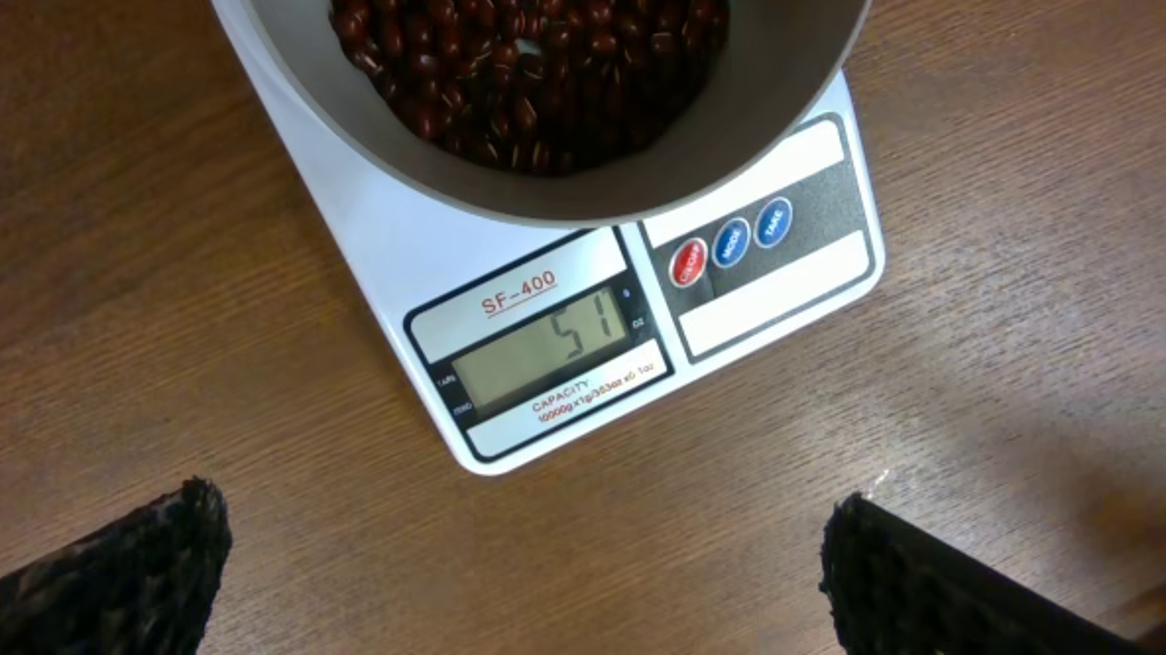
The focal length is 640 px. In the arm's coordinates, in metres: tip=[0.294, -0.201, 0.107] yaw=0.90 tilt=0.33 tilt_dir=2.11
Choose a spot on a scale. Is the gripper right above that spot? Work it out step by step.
Scale: at (551, 323)
Where the gripper would land: (495, 367)
Error right in the picture ≈ 0.016 m
Error up in the picture ≈ 0.013 m
Picture right, in the arm's axes = (cos(yaw), sin(yaw)) = (cos(0.90), sin(0.90)) = (0.622, 0.783)
Picture up, in the arm's axes = (-sin(yaw), cos(yaw)) = (-0.783, 0.622)
Move = error right × picture right + error up × picture up = 0.016 × (0.622, 0.783) + 0.013 × (-0.783, 0.622) = (0.000, 0.021) m
Goal = tip + move = (0.294, -0.201) + (0.000, 0.021) = (0.294, -0.180) m
Distance to move = √(0.000² + 0.021²) = 0.021 m
Lined up (within 0.02 m)? 0.021 ≥ 0.02, so no
